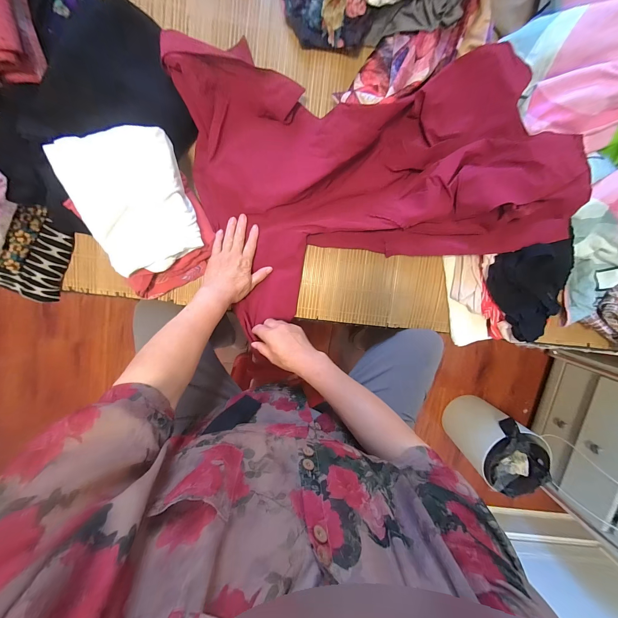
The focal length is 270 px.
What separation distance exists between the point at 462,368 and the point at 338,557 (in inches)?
40.53

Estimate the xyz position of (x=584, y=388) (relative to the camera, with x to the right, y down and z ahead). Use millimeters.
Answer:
(874, 252, 851)

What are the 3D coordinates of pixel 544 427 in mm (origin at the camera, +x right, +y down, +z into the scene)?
(860, 432, 978)

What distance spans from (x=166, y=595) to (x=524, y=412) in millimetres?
1321

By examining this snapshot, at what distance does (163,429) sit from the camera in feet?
0.928

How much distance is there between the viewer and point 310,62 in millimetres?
491

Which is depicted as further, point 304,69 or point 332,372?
point 304,69

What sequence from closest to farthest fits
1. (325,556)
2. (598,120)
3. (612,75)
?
(325,556), (612,75), (598,120)

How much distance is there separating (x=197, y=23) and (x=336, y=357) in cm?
93.8

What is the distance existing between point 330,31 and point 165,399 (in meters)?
0.644

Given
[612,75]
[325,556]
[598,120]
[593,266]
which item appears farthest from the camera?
[593,266]

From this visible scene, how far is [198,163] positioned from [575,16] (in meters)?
0.603

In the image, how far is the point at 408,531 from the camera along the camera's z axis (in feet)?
0.822

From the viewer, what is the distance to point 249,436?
11.95 inches

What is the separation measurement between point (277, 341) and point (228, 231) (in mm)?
232

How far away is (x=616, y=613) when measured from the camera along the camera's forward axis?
851 mm

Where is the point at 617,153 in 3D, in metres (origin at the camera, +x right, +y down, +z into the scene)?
(0.519, -0.262, 0.451)

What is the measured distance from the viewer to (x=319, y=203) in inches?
19.93

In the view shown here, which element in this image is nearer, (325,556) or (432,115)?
(325,556)

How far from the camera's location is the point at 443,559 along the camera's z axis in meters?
0.213

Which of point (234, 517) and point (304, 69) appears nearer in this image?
point (234, 517)

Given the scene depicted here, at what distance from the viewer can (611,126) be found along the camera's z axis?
42.2 cm

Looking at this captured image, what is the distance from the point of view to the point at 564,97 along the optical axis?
0.404 meters
